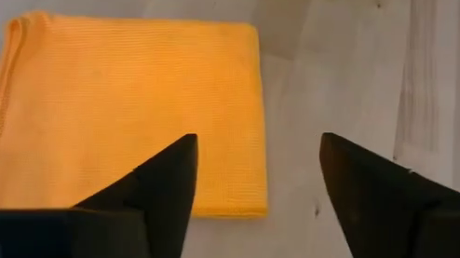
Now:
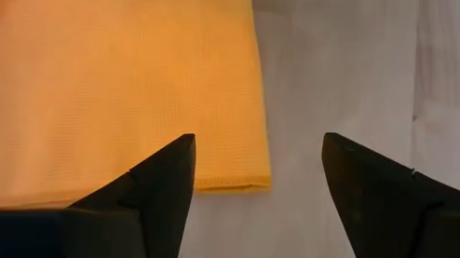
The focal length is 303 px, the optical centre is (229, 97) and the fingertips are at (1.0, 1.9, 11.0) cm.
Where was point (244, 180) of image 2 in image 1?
[244, 210]
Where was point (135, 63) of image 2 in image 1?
[154, 98]
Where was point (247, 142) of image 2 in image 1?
[248, 176]
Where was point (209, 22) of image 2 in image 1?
[220, 65]
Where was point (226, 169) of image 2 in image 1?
[229, 199]
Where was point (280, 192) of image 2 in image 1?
[275, 220]
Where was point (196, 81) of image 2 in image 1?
[206, 116]
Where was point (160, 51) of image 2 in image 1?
[176, 88]
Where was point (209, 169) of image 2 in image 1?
[213, 197]
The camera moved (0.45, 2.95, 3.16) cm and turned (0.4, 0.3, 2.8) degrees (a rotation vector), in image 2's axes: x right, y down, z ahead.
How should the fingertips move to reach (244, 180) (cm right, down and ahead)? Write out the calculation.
Same point in image 1: (244, 210)
Lens distortion: small
Corrected for the turn = (244, 210) rotated by (-0.4, -0.3, -2.8) degrees = (248, 212)
Parallax in y = 212 - 180 = 32 px
Pixels from centre = 212 - 97 = 115 px
Depth = (focal length * move down - pixels from centre * move ahead) / parallax = (303 * 2.95 - 115 * 3.16) / 32 = (893.85 - 363.4) / 32 = 530.45 / 32 = 16.6 cm
Right of the camera = (x - centre x) * depth / focal length = (244 - 229) * 16.6 / 303 = 0.8 cm
Down from the camera = (y - centre y) * depth / focal length = (180 - 97) * 16.6 / 303 = 4.5 cm
From the fingertips = (right, down, depth) - fingertips = (0.8, 4.5, 16.6) - (1.0, 1.9, 11.0) = (-0.2, 2.6, 5.6) cm
Between the fingers? no
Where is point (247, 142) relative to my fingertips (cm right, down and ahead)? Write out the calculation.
Same point in image 1: (248, 176)
Lens distortion: small
Corrected for the turn = (248, 176) rotated by (-0.4, -0.3, -2.8) degrees = (250, 177)
Parallax in y = 177 - 142 = 35 px
Pixels from centre = 177 - 97 = 80 px
Depth = (focal length * move down - pixels from centre * move ahead) / parallax = (303 * 2.95 - 80 * 3.16) / 35 = (893.85 - 252.8) / 35 = 641.05 / 35 = 18.3 cm
Right of the camera = (x - centre x) * depth / focal length = (247 - 229) * 18.3 / 303 = 1.1 cm
Down from the camera = (y - centre y) * depth / focal length = (142 - 97) * 18.3 / 303 = 2.7 cm
From the fingertips = (right, down, depth) - fingertips = (1.1, 2.7, 18.3) - (1.0, 1.9, 11.0) = (0.1, 0.8, 7.3) cm
Between the fingers? no
